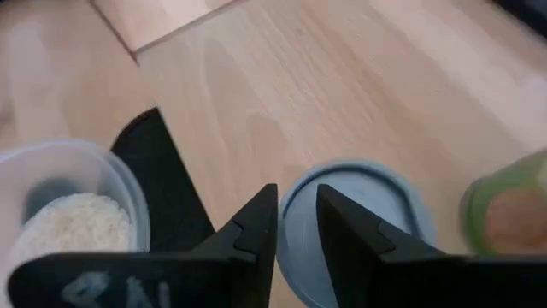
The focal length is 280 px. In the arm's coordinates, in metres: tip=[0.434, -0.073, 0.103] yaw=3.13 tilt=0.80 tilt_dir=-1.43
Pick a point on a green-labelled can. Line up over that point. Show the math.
Green-labelled can: at (506, 205)
Going straight down, the gripper lands at: (300, 207)
Offset right in the picture ≈ 0.094 m
Offset up in the picture ≈ 0.004 m
Picture right, in the arm's axes = (cos(yaw), sin(yaw)) = (cos(3.13), sin(3.13)) = (-1.000, 0.012)
Picture up, in the arm's axes = (-sin(yaw), cos(yaw)) = (-0.012, -1.000)
Move = offset right · picture right + offset up · picture up = 0.094 · (-1.000, 0.012) + 0.004 · (-0.012, -1.000) = (-0.094, -0.003) m
New position = tip + move = (0.434, -0.073) + (-0.094, -0.003) = (0.340, -0.076) m
Length of the move = √((-0.094)² + (-0.003)²) = 0.094 m
Lined up already (within 0.02 m)? 0.094 ≥ 0.02, so no
